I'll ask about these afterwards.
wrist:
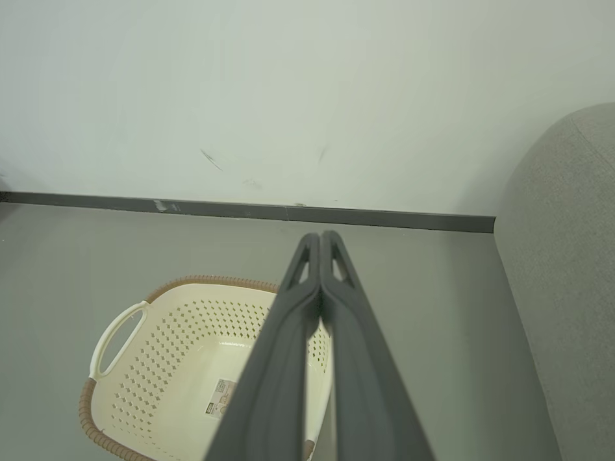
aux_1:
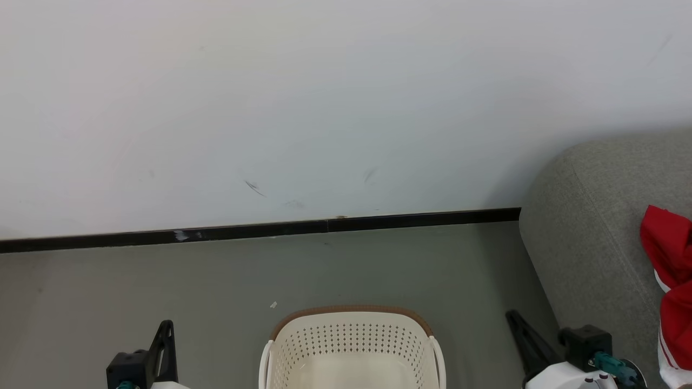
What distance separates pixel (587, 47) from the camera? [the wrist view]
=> 41 cm
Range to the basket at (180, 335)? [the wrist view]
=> 50 cm
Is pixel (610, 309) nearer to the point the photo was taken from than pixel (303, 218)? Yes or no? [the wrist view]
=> yes
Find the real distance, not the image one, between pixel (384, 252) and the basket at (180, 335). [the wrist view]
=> 41 cm
